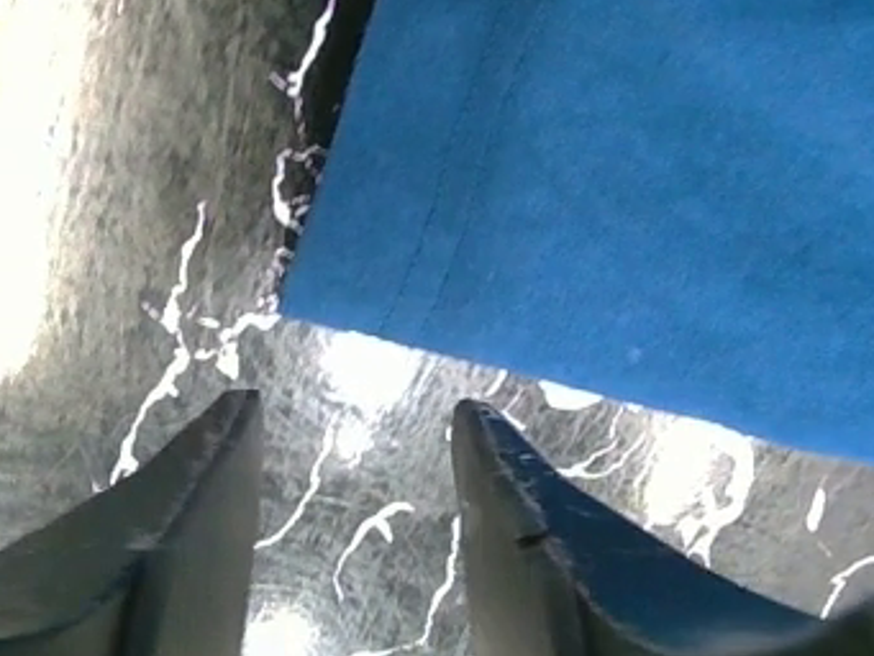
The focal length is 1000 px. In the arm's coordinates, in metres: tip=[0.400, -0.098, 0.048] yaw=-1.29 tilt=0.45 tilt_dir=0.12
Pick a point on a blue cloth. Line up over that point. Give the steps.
Blue cloth: at (767, 106)
Going straight down, the gripper lands at: (346, 329)
Error right in the picture: about 0.070 m
Error up in the picture: about 0.040 m
Picture right, in the arm's axes = (cos(yaw), sin(yaw)) = (cos(-1.29), sin(-1.29)) = (0.277, -0.961)
Picture up, in the arm's axes = (-sin(yaw), cos(yaw)) = (0.961, 0.277)
Move = error right * picture right + error up * picture up = 0.070 * (0.277, -0.961) + 0.040 * (0.961, 0.277) = (0.058, -0.056) m
Goal = tip + move = (0.400, -0.098) + (0.058, -0.056) = (0.458, -0.154) m
Length of the move = sqrt(0.058^2 + (-0.056)^2) = 0.081 m
Lined up before moving (within 0.02 m)? 0.081 >= 0.02, so no
